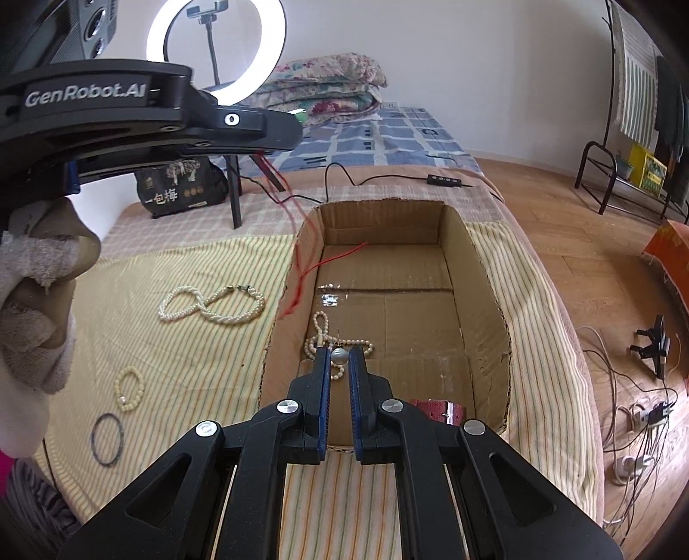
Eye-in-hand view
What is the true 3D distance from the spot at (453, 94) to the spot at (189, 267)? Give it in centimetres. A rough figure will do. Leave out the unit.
162
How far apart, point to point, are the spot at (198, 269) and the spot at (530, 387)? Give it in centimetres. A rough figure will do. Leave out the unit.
44
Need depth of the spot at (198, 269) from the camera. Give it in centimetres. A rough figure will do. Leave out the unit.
36
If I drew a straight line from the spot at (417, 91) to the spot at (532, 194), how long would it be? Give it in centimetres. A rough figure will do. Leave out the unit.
86
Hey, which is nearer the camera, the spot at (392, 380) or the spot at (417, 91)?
spot at (392, 380)
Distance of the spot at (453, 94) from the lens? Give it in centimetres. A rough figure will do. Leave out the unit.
115
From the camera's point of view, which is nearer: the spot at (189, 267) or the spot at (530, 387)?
spot at (530, 387)
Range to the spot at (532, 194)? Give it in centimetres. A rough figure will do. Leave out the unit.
106
